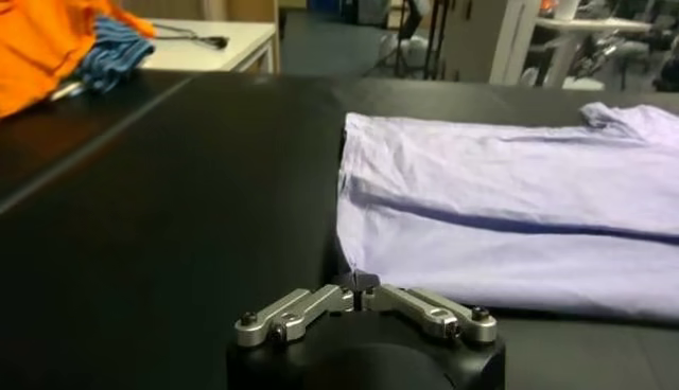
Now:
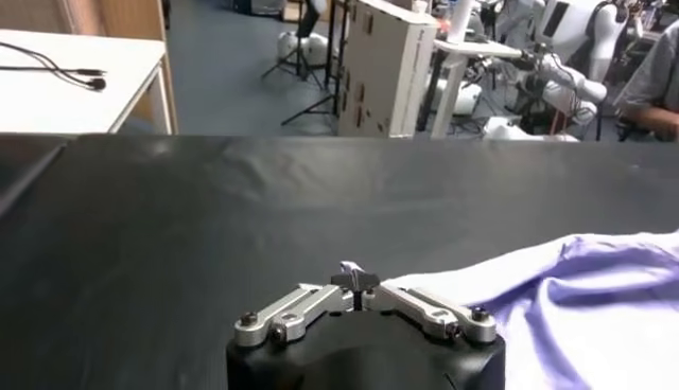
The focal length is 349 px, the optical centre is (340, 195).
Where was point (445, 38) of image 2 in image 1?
[551, 16]
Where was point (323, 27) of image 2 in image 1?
[424, 32]
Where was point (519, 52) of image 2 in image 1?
[650, 26]
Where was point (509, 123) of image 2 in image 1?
hidden
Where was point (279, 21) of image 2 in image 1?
[382, 29]
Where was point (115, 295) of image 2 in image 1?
[215, 152]
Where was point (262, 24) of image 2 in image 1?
[366, 32]
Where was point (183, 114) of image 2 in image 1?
hidden
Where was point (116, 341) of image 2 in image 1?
[212, 174]
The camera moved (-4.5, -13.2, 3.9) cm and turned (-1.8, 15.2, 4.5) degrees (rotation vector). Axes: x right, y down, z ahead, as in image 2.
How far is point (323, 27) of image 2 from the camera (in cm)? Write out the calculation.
Match in image 1: (424, 32)
Lens distortion: small
Without the rotation = (424, 32) rotated by (1.8, -15.2, -4.5) degrees = (317, 20)
Shift in y = 20 - 27 = -7 px, too small to triangulate
Depth by eye ~ 421.4 cm
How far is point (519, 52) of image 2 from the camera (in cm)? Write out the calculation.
Match in image 1: (650, 26)
Lens distortion: small
Without the rotation = (650, 26) rotated by (1.8, -15.2, -4.5) degrees = (505, 24)
Shift in y = 24 - 52 = -28 px
Pixels from centre = 24 - 195 = -171 px
Depth = (focal length * move down - pixels from centre * move ahead) / shift = (349 * (-13.2) - (-171) * 3.9) / (-28) = (-4606.8 - (-666.9)) / (-28) = -3939.9 / (-28) = 140.7 cm
